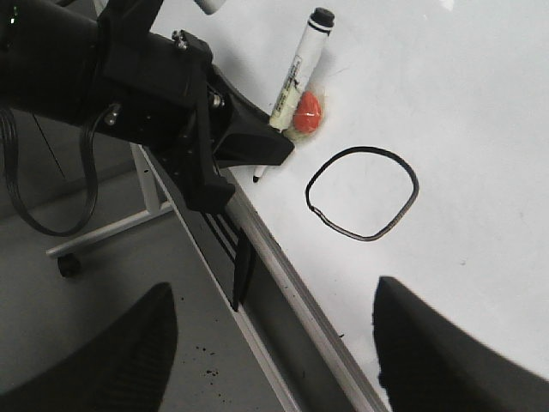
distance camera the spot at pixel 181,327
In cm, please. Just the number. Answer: 116.6
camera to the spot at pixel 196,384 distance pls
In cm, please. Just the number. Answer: 109.2
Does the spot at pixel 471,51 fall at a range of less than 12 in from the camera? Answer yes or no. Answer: Yes.
